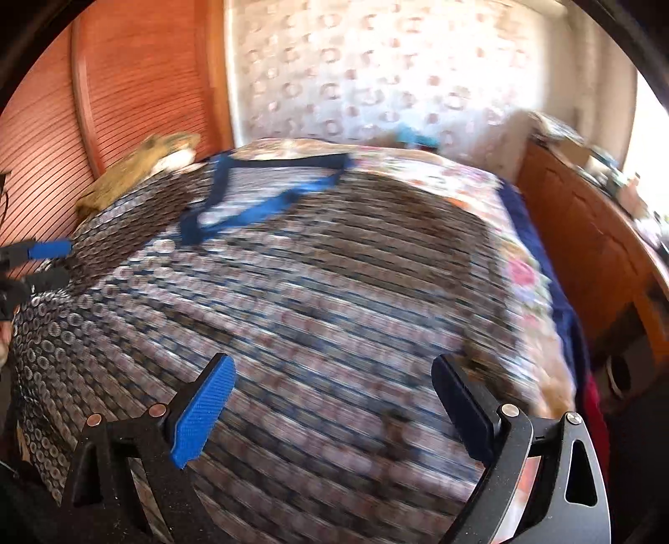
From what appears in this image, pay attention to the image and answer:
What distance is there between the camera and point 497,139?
4.848ft

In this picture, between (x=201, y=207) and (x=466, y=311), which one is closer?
(x=466, y=311)

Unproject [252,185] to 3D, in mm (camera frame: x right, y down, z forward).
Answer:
(-91, -116, 278)

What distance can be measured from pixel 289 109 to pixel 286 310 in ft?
7.383

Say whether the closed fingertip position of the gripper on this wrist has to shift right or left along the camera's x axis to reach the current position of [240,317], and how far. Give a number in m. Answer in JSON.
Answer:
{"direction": "left", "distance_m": 0.056}

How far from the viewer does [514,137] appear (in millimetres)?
1405

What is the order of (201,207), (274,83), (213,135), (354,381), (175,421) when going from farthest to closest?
(274,83) > (213,135) > (201,207) > (354,381) > (175,421)

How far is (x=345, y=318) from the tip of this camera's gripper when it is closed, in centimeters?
3.3

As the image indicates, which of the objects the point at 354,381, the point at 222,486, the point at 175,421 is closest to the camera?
the point at 175,421

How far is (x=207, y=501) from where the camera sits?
3.00 inches

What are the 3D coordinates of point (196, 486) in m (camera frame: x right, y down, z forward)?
(-0.059, 0.086, 0.080)

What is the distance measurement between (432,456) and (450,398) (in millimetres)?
36

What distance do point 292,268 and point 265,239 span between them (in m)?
0.043

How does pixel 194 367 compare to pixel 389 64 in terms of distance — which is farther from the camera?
pixel 389 64

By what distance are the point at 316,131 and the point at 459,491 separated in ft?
7.526

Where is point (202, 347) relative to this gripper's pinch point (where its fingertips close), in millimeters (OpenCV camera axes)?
(-76, -2, 9)

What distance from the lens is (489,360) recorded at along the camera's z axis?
12.9cm

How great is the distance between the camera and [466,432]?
70 mm

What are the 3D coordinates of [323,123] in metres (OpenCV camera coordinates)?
(-0.078, -1.312, 1.855)

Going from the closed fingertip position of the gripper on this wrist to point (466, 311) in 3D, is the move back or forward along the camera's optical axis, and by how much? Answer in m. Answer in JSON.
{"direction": "forward", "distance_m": 0.026}

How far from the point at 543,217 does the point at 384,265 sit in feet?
5.830

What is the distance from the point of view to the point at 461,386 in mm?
80

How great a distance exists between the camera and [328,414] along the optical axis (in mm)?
112

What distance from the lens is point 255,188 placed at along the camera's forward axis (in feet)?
0.894

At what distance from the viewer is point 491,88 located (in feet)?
4.031

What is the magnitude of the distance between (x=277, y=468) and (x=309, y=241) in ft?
0.521

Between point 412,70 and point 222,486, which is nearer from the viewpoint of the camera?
point 222,486
